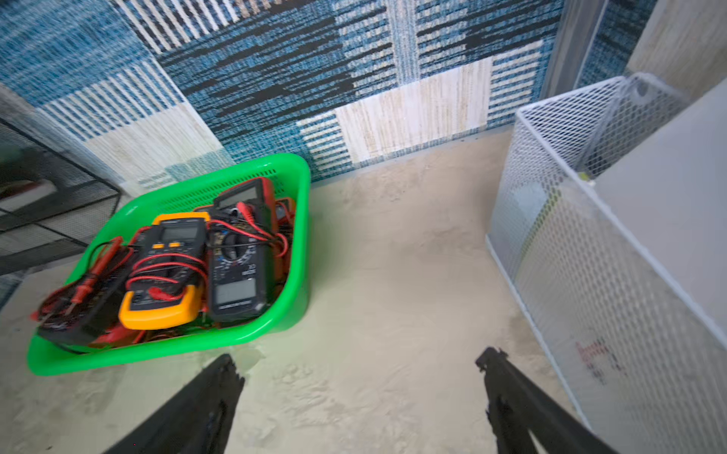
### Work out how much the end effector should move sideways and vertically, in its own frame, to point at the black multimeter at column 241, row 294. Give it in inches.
Left: 4.9 inches, then down: 3.5 inches

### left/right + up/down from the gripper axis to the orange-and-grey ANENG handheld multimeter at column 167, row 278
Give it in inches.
Left: 8.4 inches, then down: 3.4 inches

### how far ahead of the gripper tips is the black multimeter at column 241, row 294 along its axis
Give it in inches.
5.6 inches

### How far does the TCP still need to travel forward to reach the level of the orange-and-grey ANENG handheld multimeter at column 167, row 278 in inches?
6.5 inches

